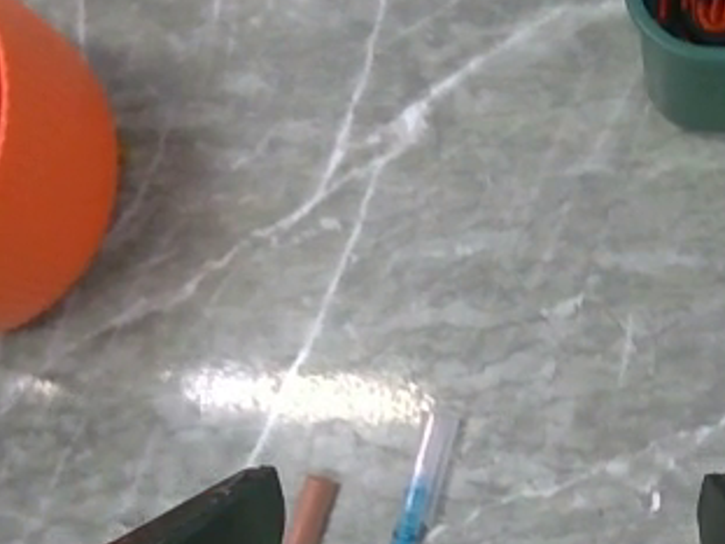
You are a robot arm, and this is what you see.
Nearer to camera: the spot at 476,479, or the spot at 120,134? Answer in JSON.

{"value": "spot at 476,479"}

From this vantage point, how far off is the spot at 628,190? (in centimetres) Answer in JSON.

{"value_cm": 36.4}

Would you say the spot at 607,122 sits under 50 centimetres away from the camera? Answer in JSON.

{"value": true}

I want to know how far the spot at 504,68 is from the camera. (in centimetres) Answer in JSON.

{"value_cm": 39.1}

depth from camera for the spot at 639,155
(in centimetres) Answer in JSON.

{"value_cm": 36.6}

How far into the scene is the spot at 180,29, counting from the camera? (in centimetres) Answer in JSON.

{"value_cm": 43.8}

